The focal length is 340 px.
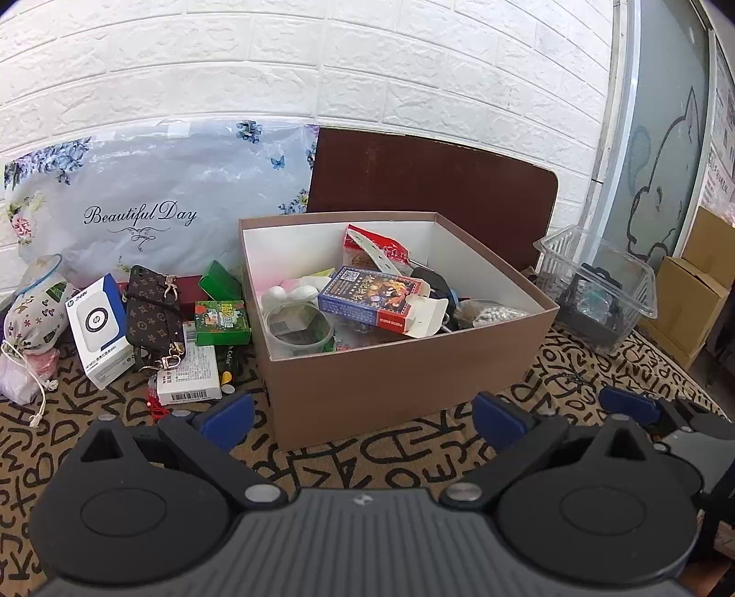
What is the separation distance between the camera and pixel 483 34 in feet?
1.34

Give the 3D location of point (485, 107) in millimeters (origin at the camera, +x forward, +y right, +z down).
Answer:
(491, 216, -356)

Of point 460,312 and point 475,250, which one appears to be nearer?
point 460,312

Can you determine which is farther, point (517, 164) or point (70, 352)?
point (517, 164)

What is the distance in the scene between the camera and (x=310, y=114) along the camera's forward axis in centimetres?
41.6

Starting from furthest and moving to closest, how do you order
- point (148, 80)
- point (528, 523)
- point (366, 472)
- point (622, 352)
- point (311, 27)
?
point (622, 352), point (311, 27), point (148, 80), point (366, 472), point (528, 523)

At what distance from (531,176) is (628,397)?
49.9 cm

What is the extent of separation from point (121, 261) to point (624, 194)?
46.04 inches

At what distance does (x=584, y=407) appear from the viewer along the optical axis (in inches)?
14.02

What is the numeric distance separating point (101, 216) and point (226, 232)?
0.19 meters

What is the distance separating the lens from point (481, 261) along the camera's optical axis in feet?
1.43

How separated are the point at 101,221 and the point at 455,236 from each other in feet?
1.67

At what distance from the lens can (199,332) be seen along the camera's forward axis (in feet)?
1.10

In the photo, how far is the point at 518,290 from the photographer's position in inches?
14.92

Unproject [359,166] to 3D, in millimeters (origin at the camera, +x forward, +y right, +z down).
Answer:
(450, -3, -203)

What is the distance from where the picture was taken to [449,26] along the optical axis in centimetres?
39.0

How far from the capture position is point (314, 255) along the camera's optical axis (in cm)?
47.1

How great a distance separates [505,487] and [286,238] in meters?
0.42

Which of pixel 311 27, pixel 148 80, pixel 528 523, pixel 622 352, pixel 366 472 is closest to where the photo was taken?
pixel 528 523

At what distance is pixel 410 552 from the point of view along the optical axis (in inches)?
1.74

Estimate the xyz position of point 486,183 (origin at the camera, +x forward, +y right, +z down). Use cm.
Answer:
(52.7, 21.3, -21.7)

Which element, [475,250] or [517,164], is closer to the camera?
[475,250]

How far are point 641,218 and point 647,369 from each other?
70.2cm
